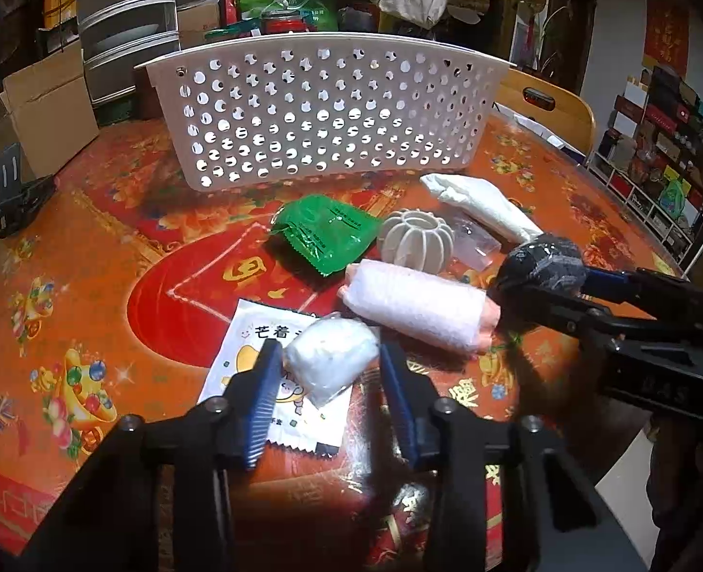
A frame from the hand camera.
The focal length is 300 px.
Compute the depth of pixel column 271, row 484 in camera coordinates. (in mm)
About 100 mm
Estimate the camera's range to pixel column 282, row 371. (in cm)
About 11.8 cm
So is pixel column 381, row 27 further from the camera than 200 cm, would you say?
No
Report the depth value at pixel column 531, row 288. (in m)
About 0.133 m
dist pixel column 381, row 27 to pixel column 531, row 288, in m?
About 1.267 m
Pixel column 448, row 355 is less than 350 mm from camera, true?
Yes
